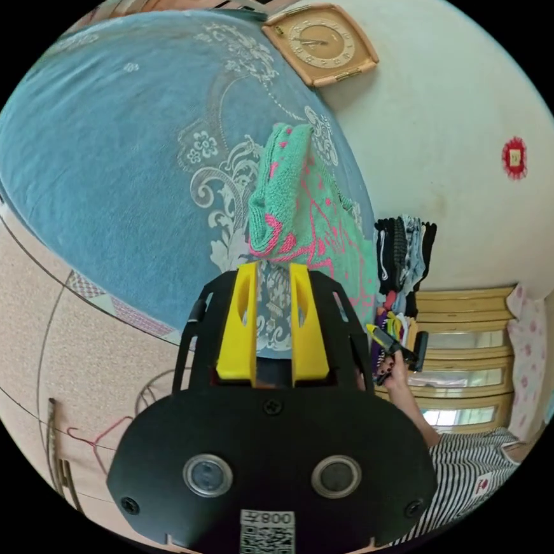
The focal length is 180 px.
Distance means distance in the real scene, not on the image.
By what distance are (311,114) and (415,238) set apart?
1156 millimetres

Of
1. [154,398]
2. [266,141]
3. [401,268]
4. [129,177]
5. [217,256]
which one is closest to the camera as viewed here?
[129,177]

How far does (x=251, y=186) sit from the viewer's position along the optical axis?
335 mm

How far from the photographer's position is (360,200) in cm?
106.5

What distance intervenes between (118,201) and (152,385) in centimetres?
106.5

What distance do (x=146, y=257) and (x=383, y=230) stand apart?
1.639 meters

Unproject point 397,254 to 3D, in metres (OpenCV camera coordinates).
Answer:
(0.923, -0.165, 1.184)

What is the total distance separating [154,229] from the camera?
193mm

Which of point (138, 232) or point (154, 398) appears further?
point (154, 398)

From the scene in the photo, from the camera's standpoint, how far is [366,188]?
1.242 m

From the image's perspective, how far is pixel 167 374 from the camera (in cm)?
83.9

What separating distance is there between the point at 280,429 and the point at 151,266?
0.229 metres

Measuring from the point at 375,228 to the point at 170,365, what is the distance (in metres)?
1.864

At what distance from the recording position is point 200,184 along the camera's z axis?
245 millimetres

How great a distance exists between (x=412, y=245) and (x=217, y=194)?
143.6cm

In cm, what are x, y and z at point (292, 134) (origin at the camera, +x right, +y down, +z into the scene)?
(4.0, -35.4, 35.9)

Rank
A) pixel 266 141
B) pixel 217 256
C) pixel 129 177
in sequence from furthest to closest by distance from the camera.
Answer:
pixel 266 141 → pixel 217 256 → pixel 129 177

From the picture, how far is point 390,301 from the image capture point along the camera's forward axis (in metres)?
1.695

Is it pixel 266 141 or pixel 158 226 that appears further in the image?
pixel 266 141

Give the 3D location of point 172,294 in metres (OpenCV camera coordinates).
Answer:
(-0.144, 0.025, 0.220)

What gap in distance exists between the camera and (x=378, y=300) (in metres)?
1.444

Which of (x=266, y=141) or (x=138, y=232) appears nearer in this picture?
(x=138, y=232)

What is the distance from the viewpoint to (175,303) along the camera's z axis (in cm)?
22.7
